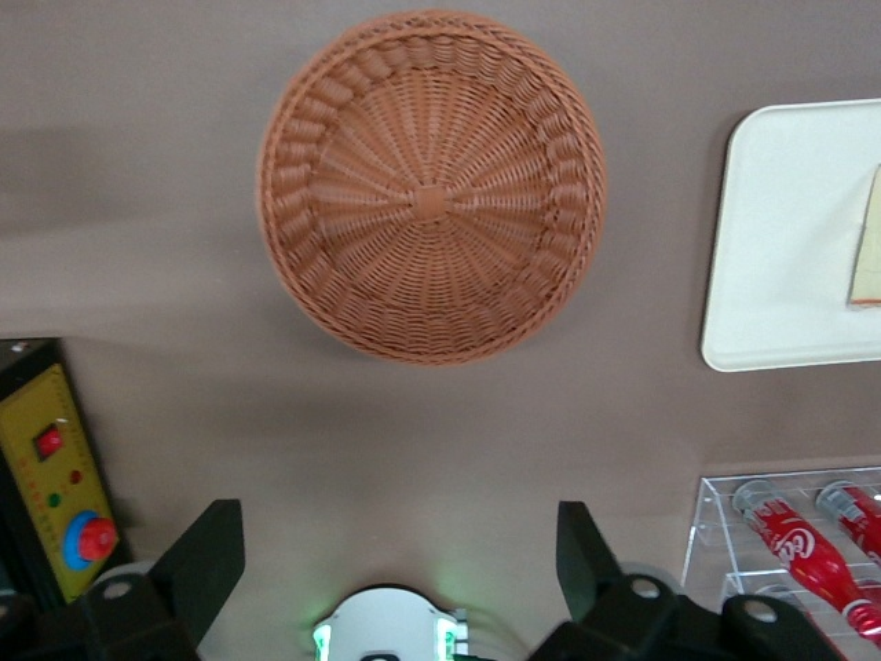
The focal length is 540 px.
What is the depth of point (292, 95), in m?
0.408
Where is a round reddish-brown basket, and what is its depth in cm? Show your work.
Location: (432, 168)
Opposite edges: (258, 187), (604, 187)
Apparent size = 604 - 258 = 346 px
True size ~ 28.6 cm
Depth = focal length * true size / apparent size = 540 * 28.6 / 346 = 44.6 cm
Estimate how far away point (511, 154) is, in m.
0.473
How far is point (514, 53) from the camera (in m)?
0.402
